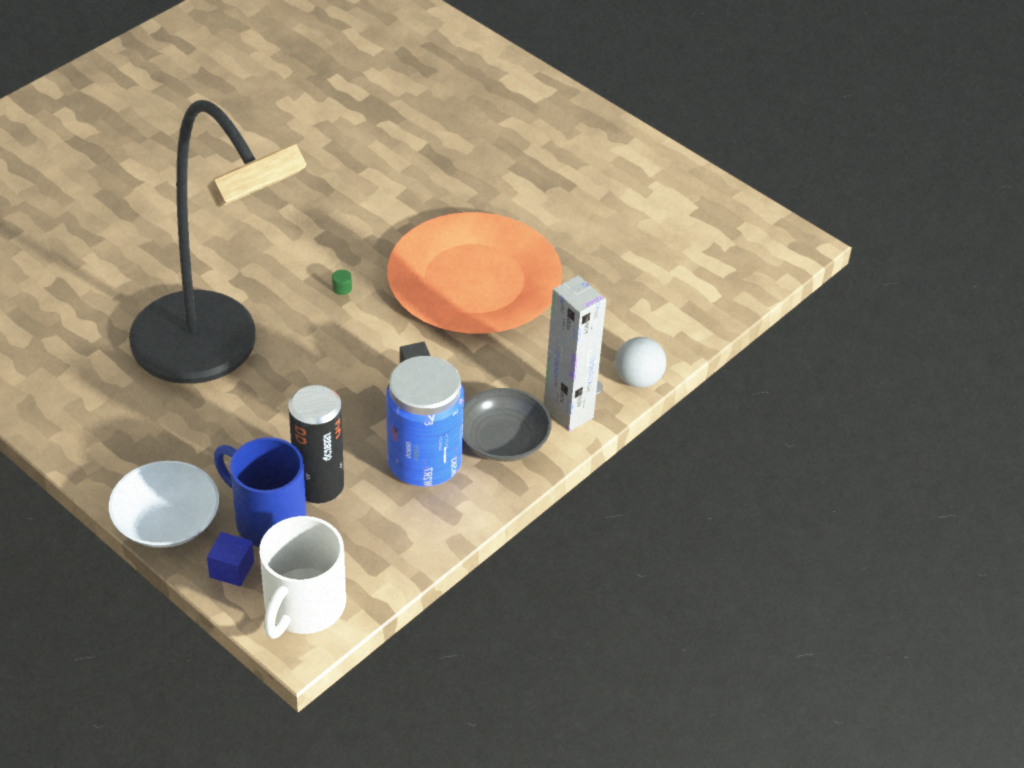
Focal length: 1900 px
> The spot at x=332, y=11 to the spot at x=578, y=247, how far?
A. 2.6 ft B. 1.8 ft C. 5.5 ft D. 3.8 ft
B
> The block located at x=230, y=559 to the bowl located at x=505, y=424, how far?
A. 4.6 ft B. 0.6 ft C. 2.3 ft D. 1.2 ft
D
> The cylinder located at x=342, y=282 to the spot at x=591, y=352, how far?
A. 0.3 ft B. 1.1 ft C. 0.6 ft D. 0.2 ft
B
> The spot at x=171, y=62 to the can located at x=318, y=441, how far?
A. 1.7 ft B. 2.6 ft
B
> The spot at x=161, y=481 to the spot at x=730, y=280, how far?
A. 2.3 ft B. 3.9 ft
A
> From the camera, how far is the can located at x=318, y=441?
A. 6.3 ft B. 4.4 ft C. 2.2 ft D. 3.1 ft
A
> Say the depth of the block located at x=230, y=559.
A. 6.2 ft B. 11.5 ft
A
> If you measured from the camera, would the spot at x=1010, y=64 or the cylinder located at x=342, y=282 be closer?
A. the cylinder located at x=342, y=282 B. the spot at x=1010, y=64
A
